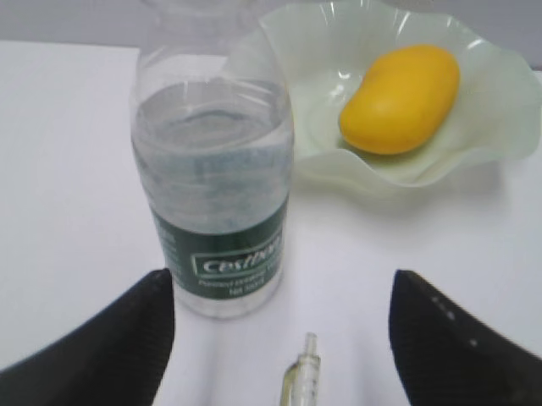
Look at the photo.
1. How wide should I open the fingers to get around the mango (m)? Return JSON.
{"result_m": 0.062}
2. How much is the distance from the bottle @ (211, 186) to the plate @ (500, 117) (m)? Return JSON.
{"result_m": 0.224}
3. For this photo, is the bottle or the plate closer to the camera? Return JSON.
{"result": "bottle"}
